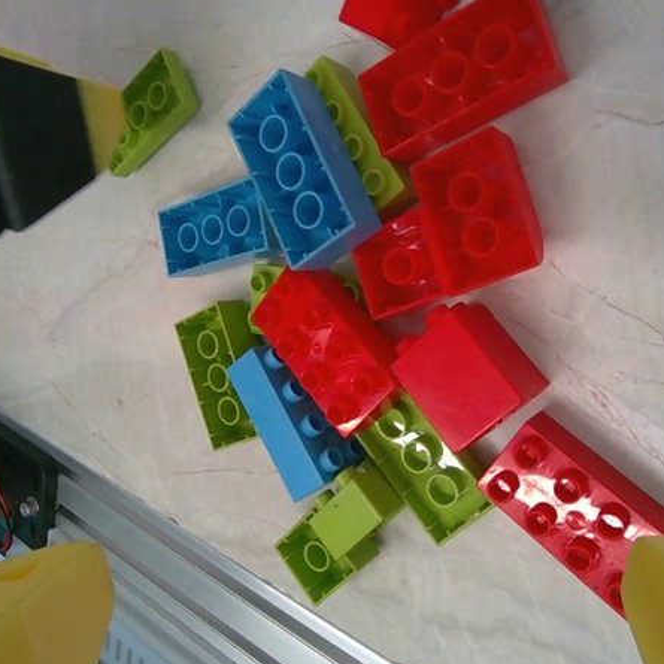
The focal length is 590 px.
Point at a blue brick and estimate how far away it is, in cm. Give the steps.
Pixel: (291, 145)
Opposite edges: (261, 89), (342, 256)
Span in the image = √((342 − 261)² + (256 − 89)²) = 186 px
Physical span ≈ 6.6 cm
Depth = focal length × physical span / span in the image = 590 × 6.6 / 186 = 20.9 cm
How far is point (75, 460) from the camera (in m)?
0.379
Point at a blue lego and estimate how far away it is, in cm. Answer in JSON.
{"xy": [218, 230], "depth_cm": 26.6}
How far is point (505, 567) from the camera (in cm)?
22.5
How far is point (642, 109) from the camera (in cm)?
18.3
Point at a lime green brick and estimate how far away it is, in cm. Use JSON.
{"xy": [161, 103], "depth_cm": 27.8}
